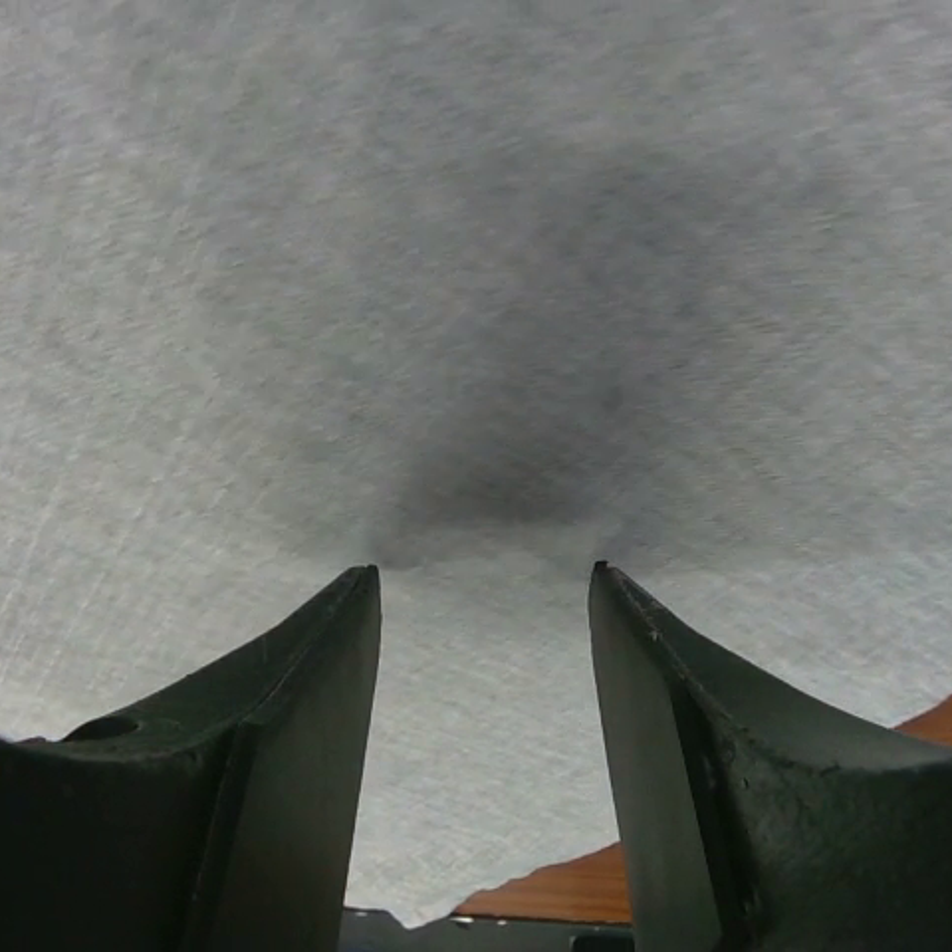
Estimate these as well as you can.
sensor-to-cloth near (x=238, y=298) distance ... 11.4 cm
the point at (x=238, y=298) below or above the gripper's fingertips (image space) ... above
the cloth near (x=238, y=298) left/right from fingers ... 3.6 cm left
